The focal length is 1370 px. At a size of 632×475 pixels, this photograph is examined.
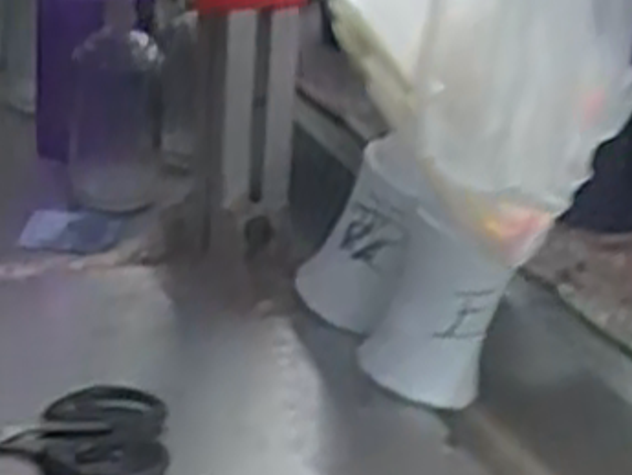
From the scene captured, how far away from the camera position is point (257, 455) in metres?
0.605

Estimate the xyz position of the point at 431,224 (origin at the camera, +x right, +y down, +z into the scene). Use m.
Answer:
(0.056, -0.006, 0.676)

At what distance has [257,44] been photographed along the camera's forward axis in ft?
2.249

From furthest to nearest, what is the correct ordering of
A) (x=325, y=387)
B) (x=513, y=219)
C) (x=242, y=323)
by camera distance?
1. (x=242, y=323)
2. (x=325, y=387)
3. (x=513, y=219)

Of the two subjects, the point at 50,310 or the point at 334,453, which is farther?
the point at 50,310

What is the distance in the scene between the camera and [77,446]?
0.584 metres

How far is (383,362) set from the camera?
2.171 ft

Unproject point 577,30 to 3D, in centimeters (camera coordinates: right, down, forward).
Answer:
(8.1, -6.4, 43.3)

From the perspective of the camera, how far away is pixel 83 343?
68.0cm

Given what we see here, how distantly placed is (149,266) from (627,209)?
271mm

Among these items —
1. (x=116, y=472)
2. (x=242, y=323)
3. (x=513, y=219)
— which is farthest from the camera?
(x=242, y=323)

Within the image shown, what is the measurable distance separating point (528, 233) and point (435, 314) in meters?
0.198

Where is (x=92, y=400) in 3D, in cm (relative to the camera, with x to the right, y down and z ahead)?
(-10.1, 7.3, 61.3)

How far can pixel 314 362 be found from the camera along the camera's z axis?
0.685m

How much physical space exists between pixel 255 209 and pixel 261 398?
139 mm

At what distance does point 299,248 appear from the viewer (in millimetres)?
736

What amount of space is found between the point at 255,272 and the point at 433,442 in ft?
0.559

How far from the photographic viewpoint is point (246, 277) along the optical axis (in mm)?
744

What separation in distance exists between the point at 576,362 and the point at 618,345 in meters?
0.021

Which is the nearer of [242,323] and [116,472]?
[116,472]

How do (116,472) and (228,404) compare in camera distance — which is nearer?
(116,472)

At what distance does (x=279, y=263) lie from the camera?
740mm

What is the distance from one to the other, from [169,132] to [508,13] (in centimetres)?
46.6
